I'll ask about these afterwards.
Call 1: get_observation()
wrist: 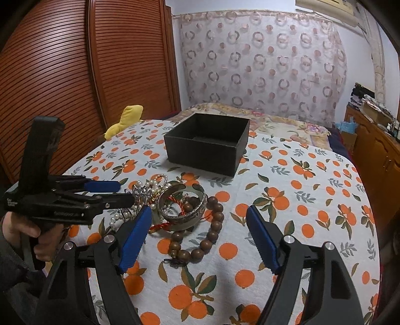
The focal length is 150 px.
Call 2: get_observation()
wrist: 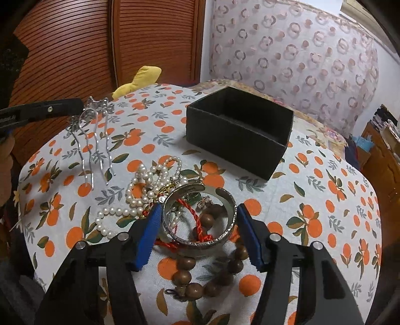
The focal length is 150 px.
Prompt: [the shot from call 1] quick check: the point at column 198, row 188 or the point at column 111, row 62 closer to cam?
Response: The point at column 198, row 188 is nearer.

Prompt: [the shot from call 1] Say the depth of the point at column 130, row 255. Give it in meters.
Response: Somewhere near 0.067 m.

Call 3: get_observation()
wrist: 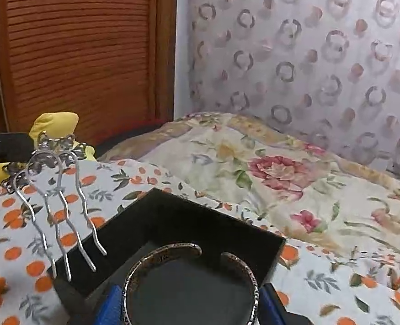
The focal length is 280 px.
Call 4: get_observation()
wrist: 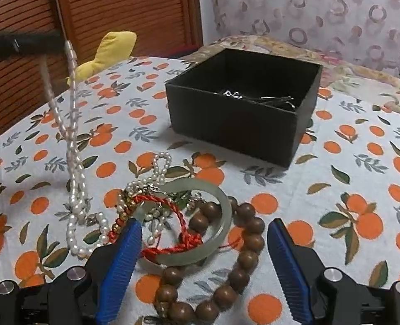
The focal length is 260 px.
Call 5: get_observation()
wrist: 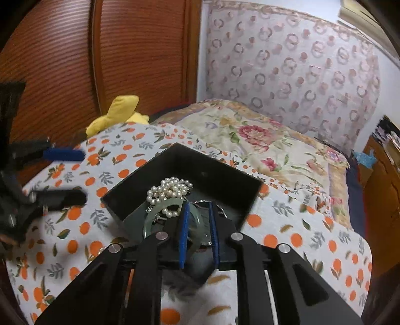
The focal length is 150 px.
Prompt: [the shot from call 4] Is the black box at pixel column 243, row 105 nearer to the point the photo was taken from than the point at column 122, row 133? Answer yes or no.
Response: Yes.

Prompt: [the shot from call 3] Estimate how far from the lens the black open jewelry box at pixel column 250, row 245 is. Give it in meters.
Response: Estimated at 0.217 m.

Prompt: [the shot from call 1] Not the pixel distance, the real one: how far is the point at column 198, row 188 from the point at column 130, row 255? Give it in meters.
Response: 0.143 m

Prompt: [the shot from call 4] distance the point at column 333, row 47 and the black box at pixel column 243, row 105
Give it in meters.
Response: Looks like 2.010 m.

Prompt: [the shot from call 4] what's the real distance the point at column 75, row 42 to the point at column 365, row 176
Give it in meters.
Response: They're about 0.940 m apart.

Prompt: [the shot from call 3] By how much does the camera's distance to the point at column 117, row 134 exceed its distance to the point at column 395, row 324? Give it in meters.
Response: 0.995 m behind.

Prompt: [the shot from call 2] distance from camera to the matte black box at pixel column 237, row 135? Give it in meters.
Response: Its depth is about 0.165 m.

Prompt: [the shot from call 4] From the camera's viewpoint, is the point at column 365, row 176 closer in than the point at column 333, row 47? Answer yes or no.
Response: Yes.

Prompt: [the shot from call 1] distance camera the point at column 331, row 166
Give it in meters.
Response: Estimated at 0.242 m.

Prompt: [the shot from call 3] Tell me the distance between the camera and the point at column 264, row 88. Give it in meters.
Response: 1.996 m.

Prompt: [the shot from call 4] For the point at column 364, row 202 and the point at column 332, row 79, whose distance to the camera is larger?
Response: The more distant is the point at column 332, row 79.

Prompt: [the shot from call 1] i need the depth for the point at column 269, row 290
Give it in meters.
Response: 0.107 m.

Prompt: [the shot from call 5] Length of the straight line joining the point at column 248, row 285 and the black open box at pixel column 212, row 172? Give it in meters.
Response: Somewhere around 0.154 m.

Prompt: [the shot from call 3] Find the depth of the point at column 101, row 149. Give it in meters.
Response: It's 1.037 m away.

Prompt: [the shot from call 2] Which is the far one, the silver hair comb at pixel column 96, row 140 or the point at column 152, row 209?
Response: The farther one is the silver hair comb at pixel column 96, row 140.

